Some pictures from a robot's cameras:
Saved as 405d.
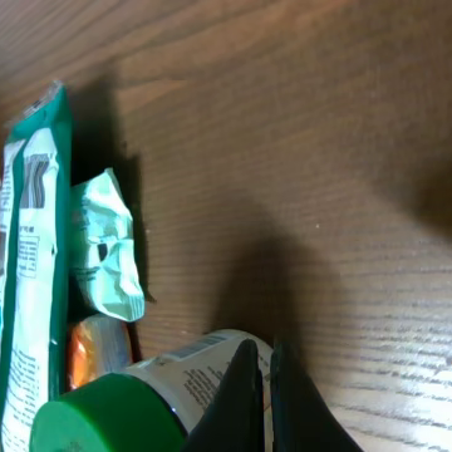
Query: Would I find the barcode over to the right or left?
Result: Left.
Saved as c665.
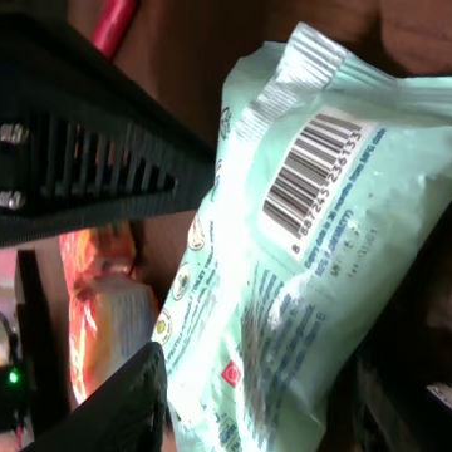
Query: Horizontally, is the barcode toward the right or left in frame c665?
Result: Right.
